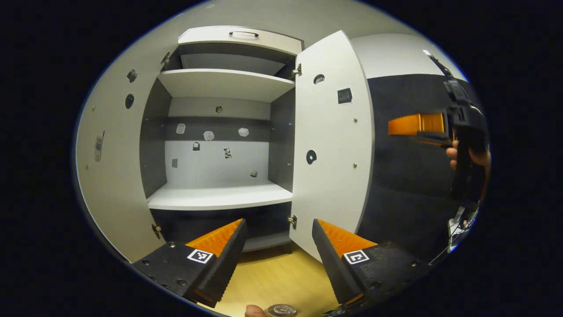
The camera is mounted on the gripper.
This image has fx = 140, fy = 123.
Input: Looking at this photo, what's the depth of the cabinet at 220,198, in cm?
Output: 40
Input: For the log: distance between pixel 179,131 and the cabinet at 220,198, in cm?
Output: 38
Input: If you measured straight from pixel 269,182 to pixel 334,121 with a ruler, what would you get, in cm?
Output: 42
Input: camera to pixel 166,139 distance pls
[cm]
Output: 45
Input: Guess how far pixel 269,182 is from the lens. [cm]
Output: 61
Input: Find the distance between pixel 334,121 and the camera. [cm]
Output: 28
